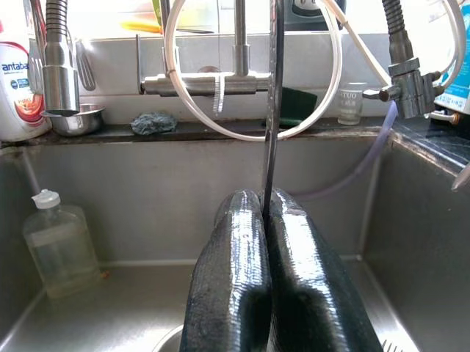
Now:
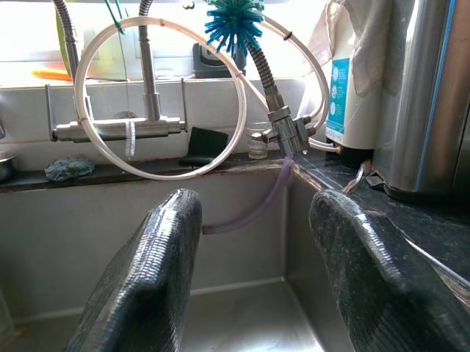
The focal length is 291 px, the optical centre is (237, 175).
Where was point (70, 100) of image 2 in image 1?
[158, 52]
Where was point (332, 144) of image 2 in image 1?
[443, 111]
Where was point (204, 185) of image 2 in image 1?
[289, 149]
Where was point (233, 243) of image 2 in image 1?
[311, 214]
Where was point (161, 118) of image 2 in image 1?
[250, 73]
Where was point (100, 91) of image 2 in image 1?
[184, 43]
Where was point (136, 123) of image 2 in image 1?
[225, 78]
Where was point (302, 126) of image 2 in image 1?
[429, 83]
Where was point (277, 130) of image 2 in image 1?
[401, 87]
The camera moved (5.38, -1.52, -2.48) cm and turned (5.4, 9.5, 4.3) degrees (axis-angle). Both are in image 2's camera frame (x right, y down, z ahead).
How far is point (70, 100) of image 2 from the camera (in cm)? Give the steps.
Match in image 1: (158, 52)
Lens distortion: small
Corrected for the turn = (158, 52) rotated by (-5.4, -9.5, -4.3) degrees = (99, 85)
Shift in x = 99 - 70 = 29 px
Pixels from centre = 99 - 237 = -138 px
Depth = (focal length * move right - pixels from centre * move ahead) / shift = (291 * 5.38 - (-138) * (-2.48)) / 29 = (1565.58 - 342.24) / 29 = 1223.34 / 29 = 42.2 cm
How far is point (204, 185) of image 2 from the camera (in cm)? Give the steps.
Match in image 1: (289, 149)
Lens distortion: small
Corrected for the turn = (289, 149) rotated by (-5.4, -9.5, -4.3) degrees = (239, 175)
Shift in x = 239 - 204 = 35 px
Pixels from centre = 239 - 237 = 2 px
Depth = (focal length * move right - pixels from centre * move ahead) / shift = (291 * 5.38 - 2 * (-2.48)) / 35 = (1565.58 - (-4.96)) / 35 = 1570.54 / 35 = 44.9 cm
